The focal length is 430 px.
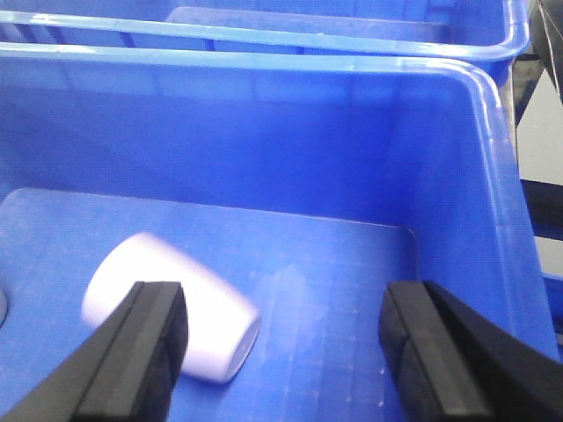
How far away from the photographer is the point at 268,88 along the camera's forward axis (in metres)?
0.291

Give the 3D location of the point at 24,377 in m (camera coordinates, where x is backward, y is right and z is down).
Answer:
(-0.327, -0.189, 0.135)

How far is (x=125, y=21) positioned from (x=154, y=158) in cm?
10.7

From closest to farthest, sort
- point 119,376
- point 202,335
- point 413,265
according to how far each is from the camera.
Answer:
point 119,376
point 202,335
point 413,265

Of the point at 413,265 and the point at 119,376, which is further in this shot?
the point at 413,265

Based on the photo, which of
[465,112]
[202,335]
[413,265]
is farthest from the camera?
[413,265]

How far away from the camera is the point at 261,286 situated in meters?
0.357

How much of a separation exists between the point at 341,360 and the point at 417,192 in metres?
0.138

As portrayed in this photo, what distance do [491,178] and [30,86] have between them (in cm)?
31.7

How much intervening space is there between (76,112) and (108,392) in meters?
0.308

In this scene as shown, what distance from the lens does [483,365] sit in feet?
0.259

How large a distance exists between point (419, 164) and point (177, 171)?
197 millimetres

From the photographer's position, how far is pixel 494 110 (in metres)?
0.239

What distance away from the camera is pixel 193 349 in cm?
28.4

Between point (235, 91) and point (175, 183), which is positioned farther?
point (175, 183)

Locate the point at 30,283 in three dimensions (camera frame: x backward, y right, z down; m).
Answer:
(-0.376, -0.211, 0.074)

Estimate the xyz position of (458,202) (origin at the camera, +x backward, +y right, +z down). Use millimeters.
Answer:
(-252, 102, 4)

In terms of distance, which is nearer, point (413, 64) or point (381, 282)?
point (413, 64)

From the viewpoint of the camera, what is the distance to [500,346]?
0.081 m

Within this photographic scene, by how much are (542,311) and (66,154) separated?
1.200 feet

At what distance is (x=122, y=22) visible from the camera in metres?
0.332

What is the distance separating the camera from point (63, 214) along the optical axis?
415mm

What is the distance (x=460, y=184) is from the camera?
0.251 metres
